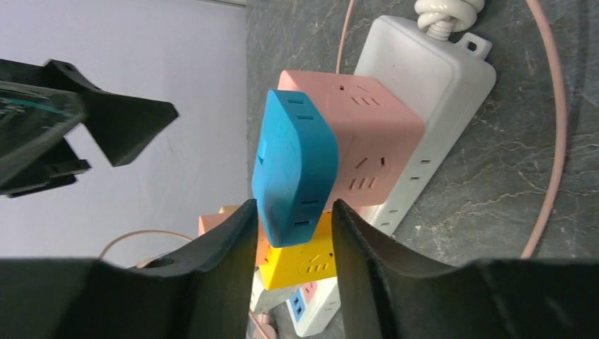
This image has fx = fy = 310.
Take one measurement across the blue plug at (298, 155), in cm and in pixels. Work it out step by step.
True size ≈ 6.7 cm
Edges: (281, 247), (309, 98)
Size in pixels = √((309 - 281)² + (247 - 98)²) = 152 px
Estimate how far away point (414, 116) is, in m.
0.16
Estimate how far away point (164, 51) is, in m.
0.60
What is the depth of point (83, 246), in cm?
59.0
